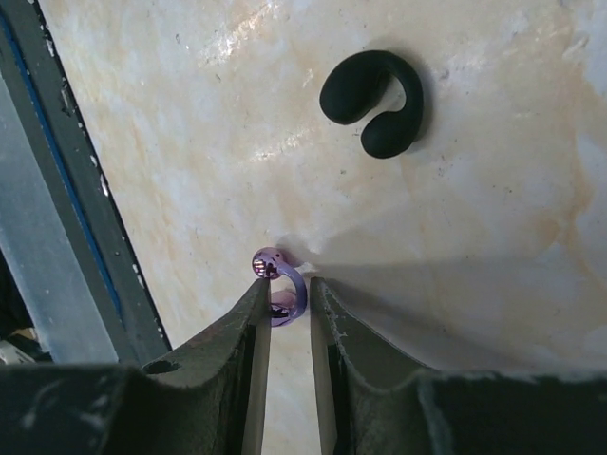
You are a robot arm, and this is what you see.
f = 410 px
The distance between the camera and pixel <357, 182> comes out to 0.124 meters.
The distance between the camera and pixel <117, 312> comes out to 0.330 meters.
The distance between the camera and pixel <441, 173> comes out to 0.104 meters.
